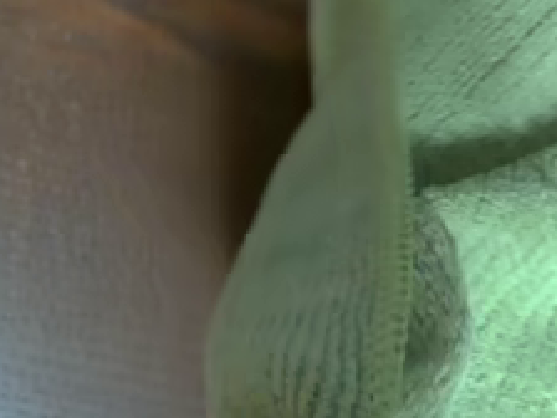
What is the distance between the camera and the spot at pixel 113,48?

Roughly 8.8 inches from the viewpoint.

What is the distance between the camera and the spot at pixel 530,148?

Roughly 9.6 inches from the viewpoint.

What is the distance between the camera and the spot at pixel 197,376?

Roughly 9.0 inches from the viewpoint.

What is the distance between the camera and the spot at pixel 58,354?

Roughly 8.7 inches from the viewpoint.

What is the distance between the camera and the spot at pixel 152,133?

Roughly 8.9 inches from the viewpoint.

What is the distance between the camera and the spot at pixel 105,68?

Roughly 8.8 inches from the viewpoint.

